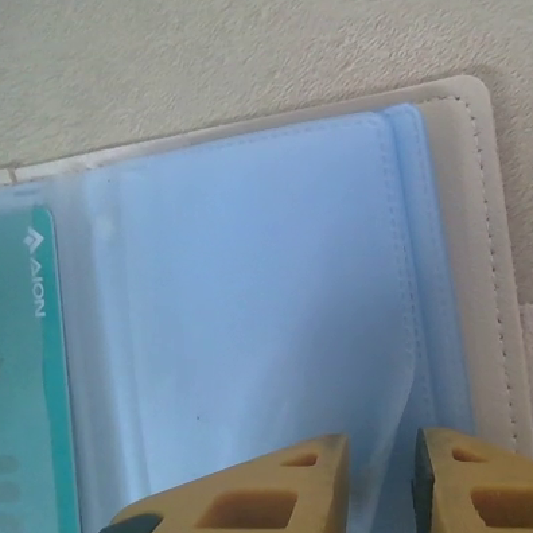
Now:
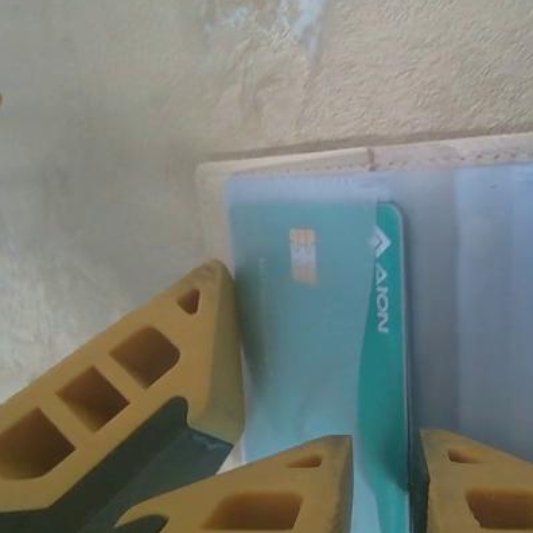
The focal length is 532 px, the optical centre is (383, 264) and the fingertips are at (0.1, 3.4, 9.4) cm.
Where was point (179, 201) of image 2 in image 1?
out of view
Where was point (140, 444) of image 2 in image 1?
out of view
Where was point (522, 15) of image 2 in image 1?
[140, 39]
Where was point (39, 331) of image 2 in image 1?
out of view
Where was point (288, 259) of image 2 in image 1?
out of view
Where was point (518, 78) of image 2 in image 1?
[141, 83]
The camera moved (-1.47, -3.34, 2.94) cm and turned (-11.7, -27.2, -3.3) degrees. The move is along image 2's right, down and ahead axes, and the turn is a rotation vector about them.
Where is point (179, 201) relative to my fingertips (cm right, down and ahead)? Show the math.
In image 1: out of view, so can't triangulate
Depth ≈ 14.8 cm
Right of the camera = (x - centre x) * depth / focal length = (179 - 383) * 14.8 / 532 = -5.7 cm
Down from the camera = (y - centre y) * depth / focal length = (201 - 264) * 14.8 / 532 = -1.8 cm
From the fingertips = (right, down, depth) - fingertips = (-5.7, -1.8, 14.8) - (0.1, 3.4, 9.4) = (-5.8, -5.2, 5.4) cm
Is that point where the fingertips would close? no
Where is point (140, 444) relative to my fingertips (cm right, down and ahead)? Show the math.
In image 1: out of view, so can't triangulate
Depth ≈ 9.1 cm
Right of the camera = (x - centre x) * depth / focal length = (140 - 383) * 9.1 / 532 = -4.2 cm
Down from the camera = (y - centre y) * depth / focal length = (444 - 264) * 9.1 / 532 = 3.1 cm
From the fingertips = (right, down, depth) - fingertips = (-4.2, 3.1, 9.1) - (0.1, 3.4, 9.4) = (-4.3, -0.3, -0.3) cm
Is that point where the fingertips would close? maybe
